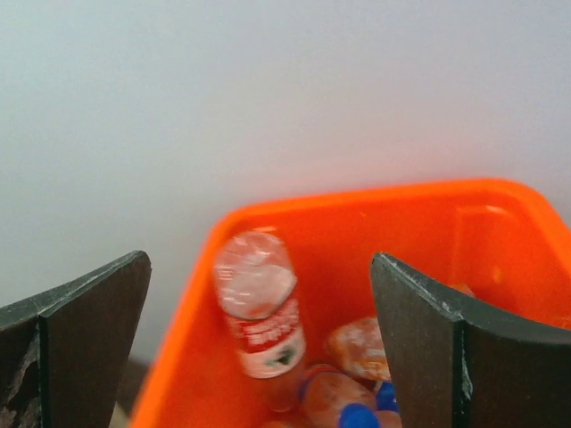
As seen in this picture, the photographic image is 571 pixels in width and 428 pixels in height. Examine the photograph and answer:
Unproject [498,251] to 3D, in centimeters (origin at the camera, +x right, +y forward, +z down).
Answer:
(19.5, 35.9, 3.4)

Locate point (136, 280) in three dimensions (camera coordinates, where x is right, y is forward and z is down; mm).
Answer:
(-53, 136, 24)

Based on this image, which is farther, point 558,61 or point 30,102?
point 30,102

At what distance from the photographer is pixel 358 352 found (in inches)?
15.83

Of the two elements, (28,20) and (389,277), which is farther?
(28,20)

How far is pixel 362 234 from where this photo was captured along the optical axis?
39.4cm

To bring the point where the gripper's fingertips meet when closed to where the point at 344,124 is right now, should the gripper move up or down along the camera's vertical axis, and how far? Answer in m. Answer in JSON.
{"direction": "up", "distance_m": 0.104}

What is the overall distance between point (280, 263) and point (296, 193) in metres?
0.10

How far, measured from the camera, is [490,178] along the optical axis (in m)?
0.38

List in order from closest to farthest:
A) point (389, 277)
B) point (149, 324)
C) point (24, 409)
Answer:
point (24, 409) < point (389, 277) < point (149, 324)

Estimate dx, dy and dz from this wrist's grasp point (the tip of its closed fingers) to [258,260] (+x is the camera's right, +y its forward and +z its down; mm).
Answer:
(-15, 200, 24)

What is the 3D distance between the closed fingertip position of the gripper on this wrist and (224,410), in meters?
0.24

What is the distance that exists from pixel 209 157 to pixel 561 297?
0.33 meters

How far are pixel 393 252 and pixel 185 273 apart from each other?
0.860 ft

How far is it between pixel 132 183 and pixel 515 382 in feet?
1.42

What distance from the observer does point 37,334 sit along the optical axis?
0.258ft

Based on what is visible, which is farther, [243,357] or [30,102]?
[30,102]

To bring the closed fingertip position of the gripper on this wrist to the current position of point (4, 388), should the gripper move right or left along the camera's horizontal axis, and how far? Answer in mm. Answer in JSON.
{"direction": "left", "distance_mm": 41}

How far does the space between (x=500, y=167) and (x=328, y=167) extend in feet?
0.53

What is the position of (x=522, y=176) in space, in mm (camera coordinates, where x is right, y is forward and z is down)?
(225, 372, -36)

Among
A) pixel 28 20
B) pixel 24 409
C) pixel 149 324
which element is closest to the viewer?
pixel 24 409

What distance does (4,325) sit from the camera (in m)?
0.07

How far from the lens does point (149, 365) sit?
62.2 cm

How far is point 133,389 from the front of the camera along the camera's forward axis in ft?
2.01

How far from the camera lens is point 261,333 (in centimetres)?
32.9

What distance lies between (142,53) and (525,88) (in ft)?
1.12

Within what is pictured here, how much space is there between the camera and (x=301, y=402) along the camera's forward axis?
36.8cm
